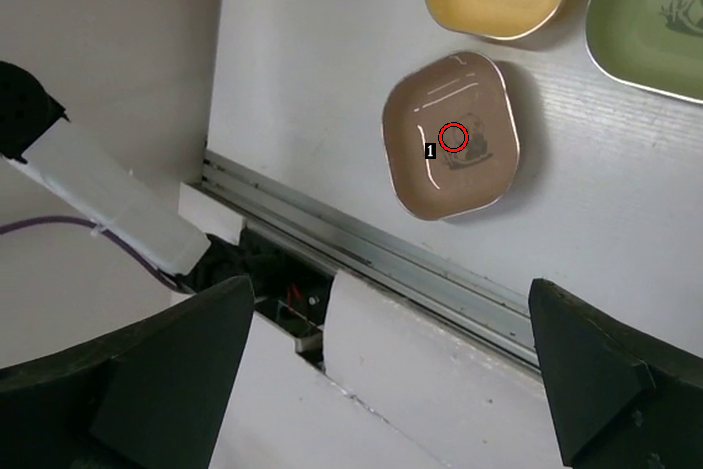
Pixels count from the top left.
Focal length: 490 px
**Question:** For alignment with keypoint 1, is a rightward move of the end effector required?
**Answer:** Yes

